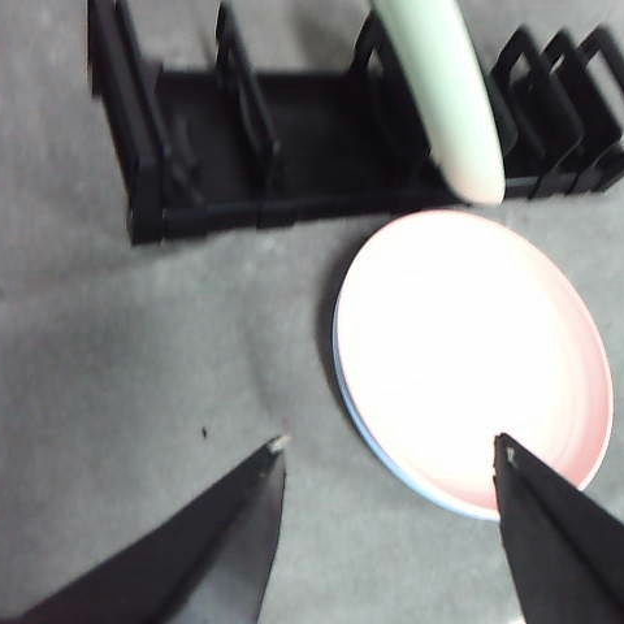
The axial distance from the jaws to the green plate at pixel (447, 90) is 21.5 centimetres.
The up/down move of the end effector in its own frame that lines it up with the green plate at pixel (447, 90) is 7.2 centimetres up.
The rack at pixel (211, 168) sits 29.6 centimetres from the gripper's fingertips.
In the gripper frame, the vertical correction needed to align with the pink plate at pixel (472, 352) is 9.8 centimetres down.
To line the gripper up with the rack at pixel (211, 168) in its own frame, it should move 11.3 centimetres left and 2.6 centimetres up.
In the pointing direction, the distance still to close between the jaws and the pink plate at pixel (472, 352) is 26.6 centimetres.
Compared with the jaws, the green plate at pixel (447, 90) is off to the right.
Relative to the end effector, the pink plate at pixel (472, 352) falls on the right.
